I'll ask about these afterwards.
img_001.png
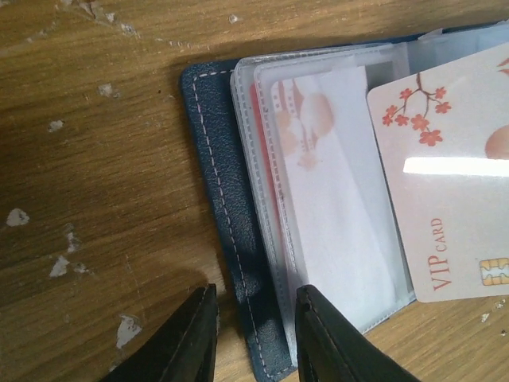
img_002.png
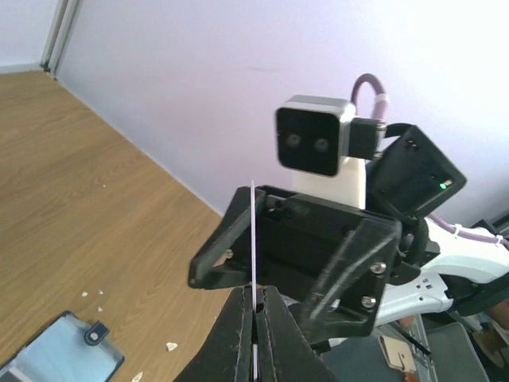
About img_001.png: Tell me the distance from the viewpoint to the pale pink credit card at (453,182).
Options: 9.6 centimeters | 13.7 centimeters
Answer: 9.6 centimeters
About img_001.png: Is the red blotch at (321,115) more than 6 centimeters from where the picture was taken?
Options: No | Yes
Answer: Yes
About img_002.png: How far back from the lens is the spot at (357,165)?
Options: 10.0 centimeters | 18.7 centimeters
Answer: 18.7 centimeters
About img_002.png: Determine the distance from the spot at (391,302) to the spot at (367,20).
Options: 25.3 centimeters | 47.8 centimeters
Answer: 47.8 centimeters
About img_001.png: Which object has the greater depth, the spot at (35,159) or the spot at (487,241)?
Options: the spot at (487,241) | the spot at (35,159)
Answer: the spot at (487,241)
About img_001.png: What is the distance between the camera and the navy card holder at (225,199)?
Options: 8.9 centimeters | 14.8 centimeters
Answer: 8.9 centimeters
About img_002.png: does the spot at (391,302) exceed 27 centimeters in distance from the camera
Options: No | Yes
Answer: Yes
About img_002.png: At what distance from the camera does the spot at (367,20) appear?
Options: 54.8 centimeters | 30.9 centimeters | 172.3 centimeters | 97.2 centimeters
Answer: 54.8 centimeters
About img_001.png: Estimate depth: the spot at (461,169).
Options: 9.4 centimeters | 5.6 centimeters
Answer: 9.4 centimeters
